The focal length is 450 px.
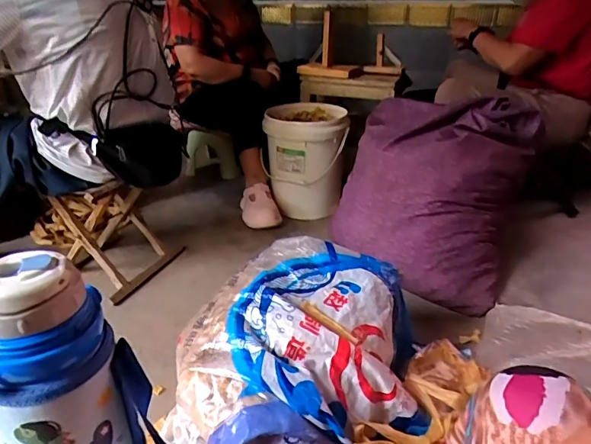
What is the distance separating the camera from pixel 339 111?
5.074ft

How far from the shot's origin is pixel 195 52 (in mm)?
1583

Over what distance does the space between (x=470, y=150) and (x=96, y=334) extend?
1.019 meters

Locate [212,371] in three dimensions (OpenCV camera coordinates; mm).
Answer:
(-123, 221, 671)

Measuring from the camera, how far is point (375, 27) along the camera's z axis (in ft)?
6.705

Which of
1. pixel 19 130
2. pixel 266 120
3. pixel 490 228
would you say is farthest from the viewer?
pixel 266 120

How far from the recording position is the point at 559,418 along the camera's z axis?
35.4cm

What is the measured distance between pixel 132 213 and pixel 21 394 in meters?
1.064

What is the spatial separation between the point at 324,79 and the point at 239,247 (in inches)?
25.55

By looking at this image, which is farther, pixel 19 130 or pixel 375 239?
pixel 375 239

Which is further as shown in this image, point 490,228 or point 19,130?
point 490,228

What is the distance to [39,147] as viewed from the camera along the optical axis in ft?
3.392

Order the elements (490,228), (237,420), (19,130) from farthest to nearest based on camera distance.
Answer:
(490,228) > (19,130) > (237,420)

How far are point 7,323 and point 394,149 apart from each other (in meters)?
1.032

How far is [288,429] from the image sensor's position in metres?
0.613

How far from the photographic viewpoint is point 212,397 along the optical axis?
661mm

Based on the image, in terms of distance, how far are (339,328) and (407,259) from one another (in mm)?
487

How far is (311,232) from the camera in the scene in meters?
1.504

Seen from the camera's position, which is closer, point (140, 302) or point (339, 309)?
point (339, 309)

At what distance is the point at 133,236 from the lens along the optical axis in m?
1.424

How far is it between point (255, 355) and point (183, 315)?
0.488 metres

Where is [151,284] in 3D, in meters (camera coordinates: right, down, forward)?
(-0.385, 0.167, 1.214)

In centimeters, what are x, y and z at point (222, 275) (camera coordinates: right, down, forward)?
(-20.0, 14.6, 124.6)
